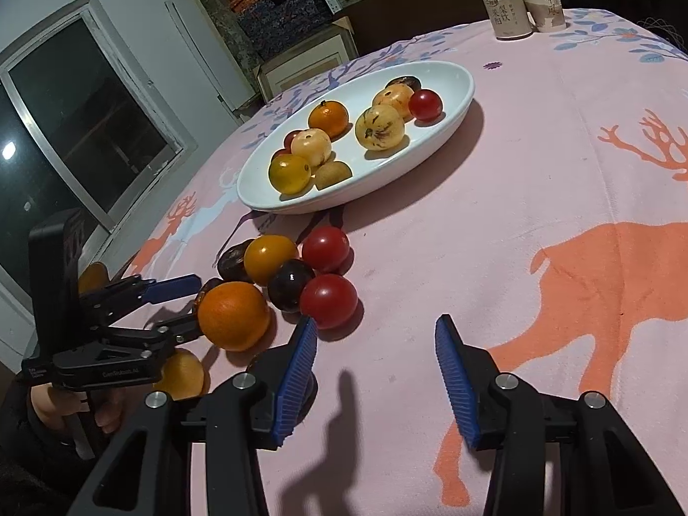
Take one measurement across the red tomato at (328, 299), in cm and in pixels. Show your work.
True span ≈ 2.9 cm
Opposite edges: (308, 282), (350, 318)
Span in the image = √((350 - 308)² + (318 - 282)²) = 55 px
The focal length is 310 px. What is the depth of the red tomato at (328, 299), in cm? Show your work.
Distance from the camera = focal length · true span / span in the image = 310 · 2.9 / 55 = 16.3 cm
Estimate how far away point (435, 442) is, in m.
0.105
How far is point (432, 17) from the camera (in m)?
1.046
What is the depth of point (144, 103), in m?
1.086
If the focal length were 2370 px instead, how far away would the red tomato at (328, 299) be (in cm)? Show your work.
Distance from the camera = focal length · true span / span in the image = 2370 · 2.9 / 55 = 125.0 cm
